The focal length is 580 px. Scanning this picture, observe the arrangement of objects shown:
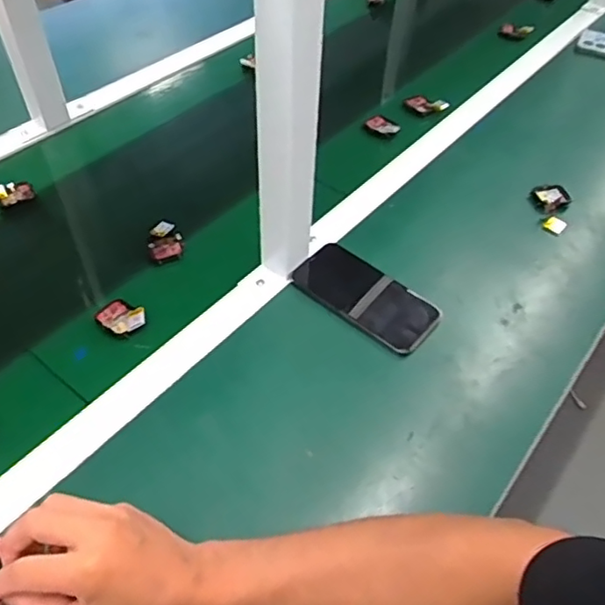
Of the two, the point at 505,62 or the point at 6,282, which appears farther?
the point at 6,282

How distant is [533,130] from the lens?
0.970m

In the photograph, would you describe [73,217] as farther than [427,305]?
Yes

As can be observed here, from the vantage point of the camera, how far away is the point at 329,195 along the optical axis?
73.2cm

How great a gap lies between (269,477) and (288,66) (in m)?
0.343

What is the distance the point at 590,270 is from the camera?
25.76 inches

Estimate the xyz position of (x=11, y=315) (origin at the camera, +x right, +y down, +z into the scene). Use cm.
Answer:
(-63.2, 2.8, 126.7)

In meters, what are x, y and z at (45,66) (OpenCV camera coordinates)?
(-0.328, -0.301, 0.743)

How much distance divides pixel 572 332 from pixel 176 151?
0.623 m

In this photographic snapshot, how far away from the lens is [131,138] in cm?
86.0

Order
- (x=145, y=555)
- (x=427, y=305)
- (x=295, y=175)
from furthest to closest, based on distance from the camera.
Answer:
(x=427, y=305)
(x=295, y=175)
(x=145, y=555)

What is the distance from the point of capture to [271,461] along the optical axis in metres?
0.515

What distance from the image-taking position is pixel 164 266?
2.115 feet

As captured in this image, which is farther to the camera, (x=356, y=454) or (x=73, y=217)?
(x=73, y=217)

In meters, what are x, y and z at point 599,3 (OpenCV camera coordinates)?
(0.525, -0.528, 1.031)

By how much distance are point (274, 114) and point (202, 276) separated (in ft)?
0.712

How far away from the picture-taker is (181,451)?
1.723ft

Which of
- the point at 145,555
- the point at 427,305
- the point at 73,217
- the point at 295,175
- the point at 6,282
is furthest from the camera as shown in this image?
the point at 6,282

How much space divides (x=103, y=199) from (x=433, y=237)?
0.548 m

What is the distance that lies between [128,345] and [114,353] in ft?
0.051

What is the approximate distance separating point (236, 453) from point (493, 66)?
2.787 ft

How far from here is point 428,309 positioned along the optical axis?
24.17 inches

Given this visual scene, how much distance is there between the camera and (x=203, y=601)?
0.388 m
